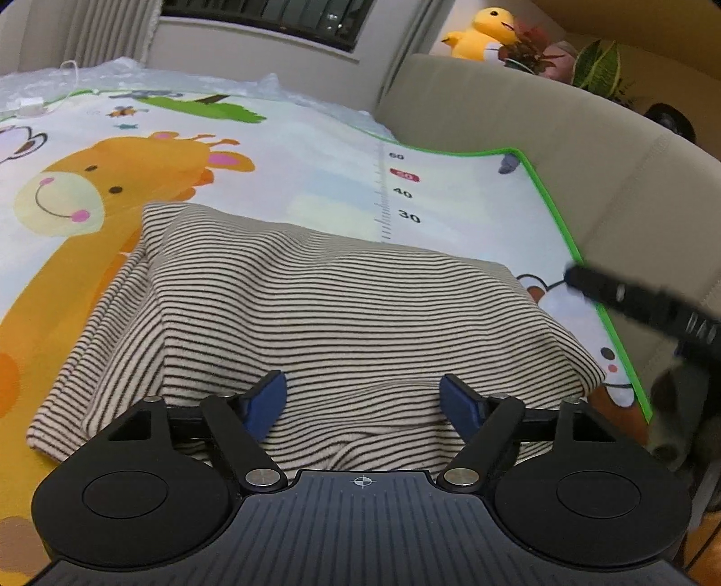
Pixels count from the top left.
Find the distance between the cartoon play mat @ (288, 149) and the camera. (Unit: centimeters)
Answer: 45.6 centimeters
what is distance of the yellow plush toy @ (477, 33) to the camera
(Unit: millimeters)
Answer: 884 millimeters
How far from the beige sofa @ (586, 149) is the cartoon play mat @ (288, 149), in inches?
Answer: 18.1 inches
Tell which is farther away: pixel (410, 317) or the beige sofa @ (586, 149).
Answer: the beige sofa @ (586, 149)
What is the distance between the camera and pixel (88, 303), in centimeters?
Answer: 14.9 centimeters
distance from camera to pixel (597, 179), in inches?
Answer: 15.1 inches
